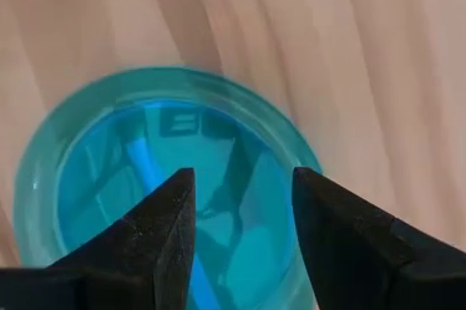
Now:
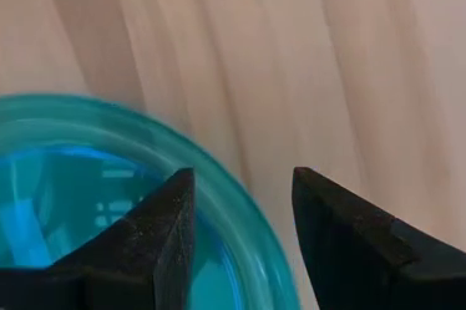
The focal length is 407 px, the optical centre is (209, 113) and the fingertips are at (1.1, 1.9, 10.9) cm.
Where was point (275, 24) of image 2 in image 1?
[312, 1]
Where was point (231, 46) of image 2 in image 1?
[280, 19]
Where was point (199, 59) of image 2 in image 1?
[258, 29]
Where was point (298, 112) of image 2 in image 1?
[330, 66]
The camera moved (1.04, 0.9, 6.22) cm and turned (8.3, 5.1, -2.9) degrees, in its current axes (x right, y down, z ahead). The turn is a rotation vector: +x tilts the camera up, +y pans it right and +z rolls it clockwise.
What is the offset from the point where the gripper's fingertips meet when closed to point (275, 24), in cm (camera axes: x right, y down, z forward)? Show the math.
In image 1: (312, 1)
Lens distortion: small
Corrected for the turn = (312, 1) rotated by (-8.3, -5.1, 2.9) degrees = (276, 68)
Disparity in y = 68 - 24 = 44 px
Pixels from centre = 68 - 113 = -45 px
Depth = (focal length × move down - pixels from centre × move ahead) / disparity = (407 × 0.9 - (-45) × 6.22) / 44 = (366.3 - (-279.9)) / 44 = 646.2 / 44 = 14.7 cm
Right of the camera = (x - centre x) × depth / focal length = (275 - 209) × 14.7 / 407 = 2.4 cm
Down from the camera = (y - centre y) × depth / focal length = (24 - 113) × 14.7 / 407 = -3.2 cm
Offset = (right, down, depth) - fingertips = (2.4, -3.2, 14.7) - (1.1, 1.9, 10.9) = (1.3, -5.1, 3.8) cm
Between the fingers? no
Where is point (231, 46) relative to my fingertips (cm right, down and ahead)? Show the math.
In image 1: (280, 19)
Lens distortion: small
Corrected for the turn = (280, 19) rotated by (-8.3, -5.1, 2.9) degrees = (245, 83)
Disparity in y = 83 - 46 = 37 px
Pixels from centre = 83 - 113 = -30 px
Depth = (focal length × move down - pixels from centre × move ahead) / disparity = (407 × 0.9 - (-30) × 6.22) / 37 = (366.3 - (-186.6)) / 37 = 552.9 / 37 = 14.9 cm
Right of the camera = (x - centre x) × depth / focal length = (231 - 209) × 14.9 / 407 = 0.8 cm
Down from the camera = (y - centre y) × depth / focal length = (46 - 113) × 14.9 / 407 = -2.5 cm
Offset = (right, down, depth) - fingertips = (0.8, -2.5, 14.9) - (1.1, 1.9, 10.9) = (-0.3, -4.4, 4.0) cm
Between the fingers? no
